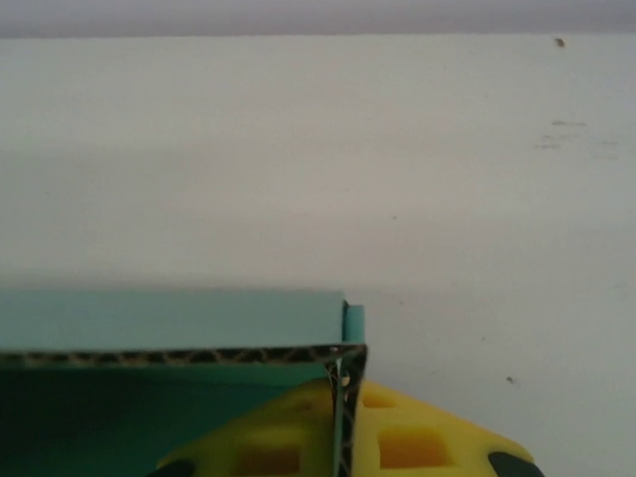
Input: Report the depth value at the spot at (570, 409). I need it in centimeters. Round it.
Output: 17 centimeters.
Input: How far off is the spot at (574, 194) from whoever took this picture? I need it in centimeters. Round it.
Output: 25 centimeters.
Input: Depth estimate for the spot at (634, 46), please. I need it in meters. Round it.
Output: 0.36 meters.
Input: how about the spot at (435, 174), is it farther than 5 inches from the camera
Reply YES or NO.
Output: YES.
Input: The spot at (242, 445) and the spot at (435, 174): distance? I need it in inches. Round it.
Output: 9 inches.
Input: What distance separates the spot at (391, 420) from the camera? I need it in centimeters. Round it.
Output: 7 centimeters.
